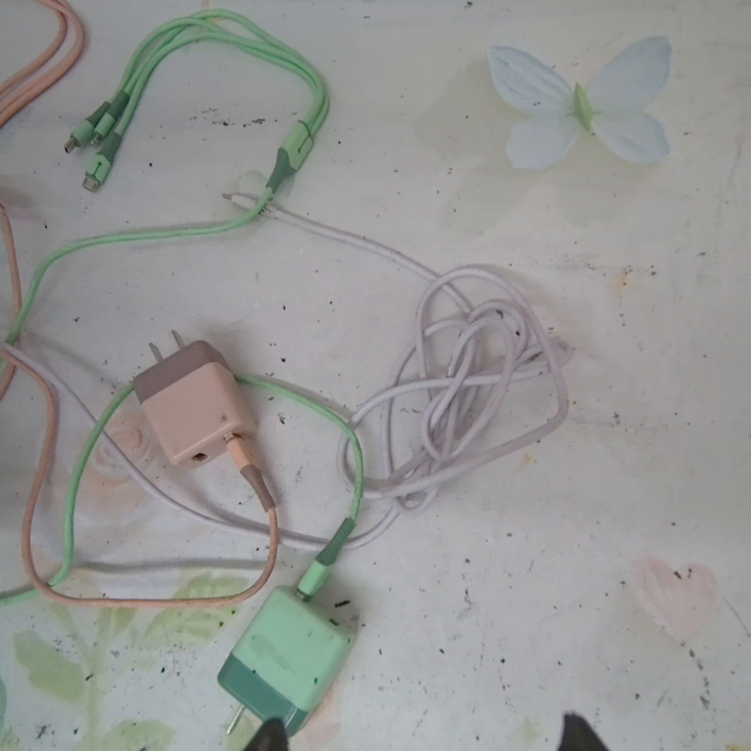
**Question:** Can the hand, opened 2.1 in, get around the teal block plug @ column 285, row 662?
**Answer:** yep

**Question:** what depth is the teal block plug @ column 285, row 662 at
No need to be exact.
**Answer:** 22 cm

